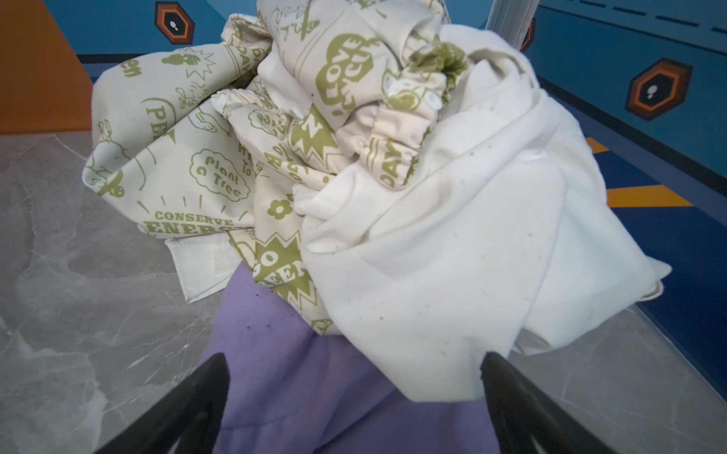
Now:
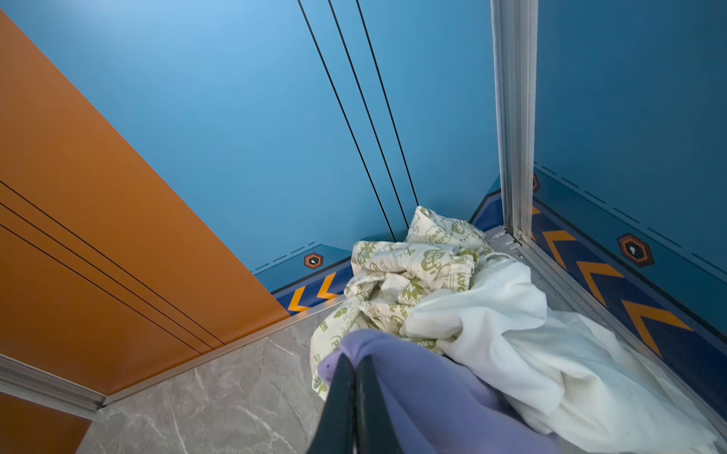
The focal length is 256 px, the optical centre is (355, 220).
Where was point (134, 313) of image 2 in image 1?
out of view
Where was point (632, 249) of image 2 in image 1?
[651, 89]
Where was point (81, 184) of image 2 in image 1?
out of view
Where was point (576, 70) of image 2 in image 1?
out of view
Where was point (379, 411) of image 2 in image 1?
on the gripper
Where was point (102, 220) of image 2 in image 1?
out of view
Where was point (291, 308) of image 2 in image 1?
hidden
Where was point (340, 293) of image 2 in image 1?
hidden
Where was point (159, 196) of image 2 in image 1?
out of view
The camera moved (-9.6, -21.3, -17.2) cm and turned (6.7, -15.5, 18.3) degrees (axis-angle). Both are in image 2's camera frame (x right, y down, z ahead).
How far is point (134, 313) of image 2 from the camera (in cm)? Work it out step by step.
In image 1: out of view, so can't triangulate
Depth ≈ 58.3 cm
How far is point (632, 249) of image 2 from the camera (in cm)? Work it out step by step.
In image 1: (651, 89)
Lens distortion: small, but non-square pixels can throw off triangulation
Depth ≈ 34.5 cm
